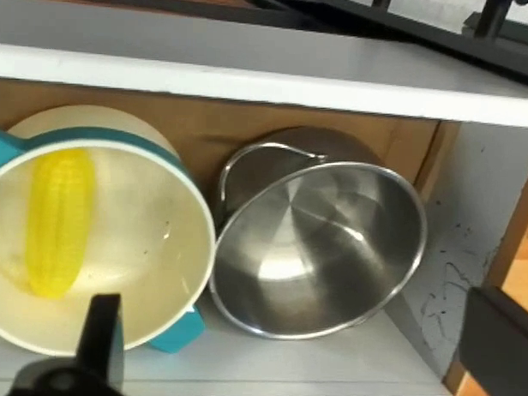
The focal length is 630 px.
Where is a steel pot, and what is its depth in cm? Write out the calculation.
Pixel: (320, 213)
Endpoints: (311, 337), (328, 129)
Span in the image = √((328 − 311)² + (337 − 129)²) = 209 px
Actual span ≈ 12.4 cm
Distance = focal length × actual span ÷ span in the image = 630 × 12.4 ÷ 209 = 37.4 cm
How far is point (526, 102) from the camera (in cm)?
28.6
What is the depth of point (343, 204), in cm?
36.6
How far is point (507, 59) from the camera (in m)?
0.338
